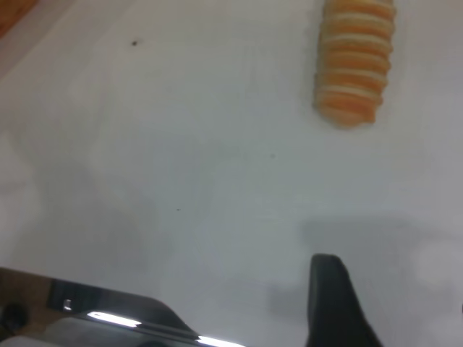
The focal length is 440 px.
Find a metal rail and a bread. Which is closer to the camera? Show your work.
Metal rail: at (114, 316), depth ≈ 41.6 cm
Bread: at (354, 57), depth ≈ 37.3 cm
Comparison: 37.3 < 41.6
Answer: bread
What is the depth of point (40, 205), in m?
0.44
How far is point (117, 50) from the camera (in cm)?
44.5
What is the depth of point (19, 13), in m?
0.45
